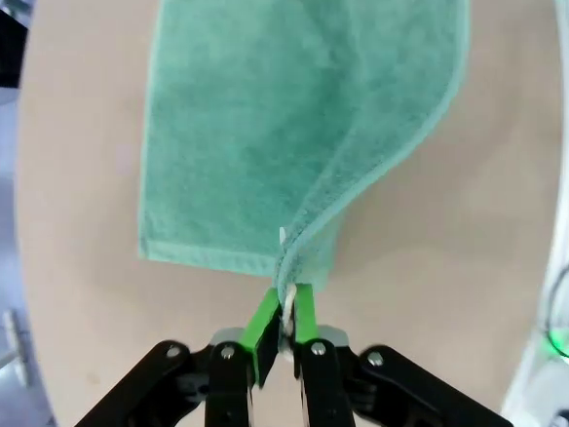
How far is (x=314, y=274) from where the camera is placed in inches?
12.20

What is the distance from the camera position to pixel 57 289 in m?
0.348

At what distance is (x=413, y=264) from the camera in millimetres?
302

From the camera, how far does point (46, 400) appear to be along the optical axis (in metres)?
1.523

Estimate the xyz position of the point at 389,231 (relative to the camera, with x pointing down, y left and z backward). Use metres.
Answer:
(0.016, -0.092, -0.300)

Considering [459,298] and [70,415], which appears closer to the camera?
[459,298]

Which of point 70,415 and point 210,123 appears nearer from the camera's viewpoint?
point 210,123

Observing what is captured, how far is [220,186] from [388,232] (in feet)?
0.501

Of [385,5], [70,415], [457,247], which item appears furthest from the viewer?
[70,415]

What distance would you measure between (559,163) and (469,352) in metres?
0.212

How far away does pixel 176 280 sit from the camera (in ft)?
1.076

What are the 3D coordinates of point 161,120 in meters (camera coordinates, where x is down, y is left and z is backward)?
(-0.085, 0.113, -0.305)

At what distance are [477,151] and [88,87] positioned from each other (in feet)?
1.253

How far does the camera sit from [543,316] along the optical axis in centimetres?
43.1

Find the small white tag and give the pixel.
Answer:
[288,305]

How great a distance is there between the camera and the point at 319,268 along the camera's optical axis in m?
0.310

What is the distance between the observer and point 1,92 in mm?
1256

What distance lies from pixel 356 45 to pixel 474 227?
0.628ft
